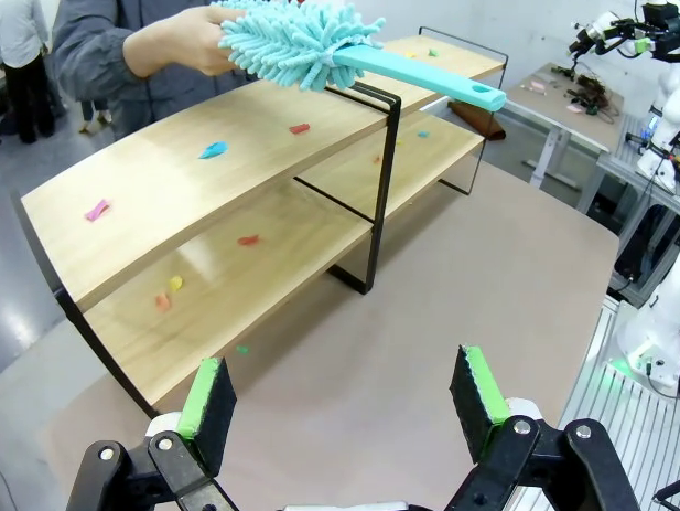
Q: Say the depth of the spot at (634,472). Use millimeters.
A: 574 mm.
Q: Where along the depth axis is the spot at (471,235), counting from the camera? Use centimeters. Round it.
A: The spot at (471,235) sits about 83 cm away.
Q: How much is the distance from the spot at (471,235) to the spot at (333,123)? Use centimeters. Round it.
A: They're about 50 cm apart.
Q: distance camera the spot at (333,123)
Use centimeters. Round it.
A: It's roughly 44 cm from the lens.
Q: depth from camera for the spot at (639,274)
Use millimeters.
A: About 1777 mm from the camera.
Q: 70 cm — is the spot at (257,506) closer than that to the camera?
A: yes
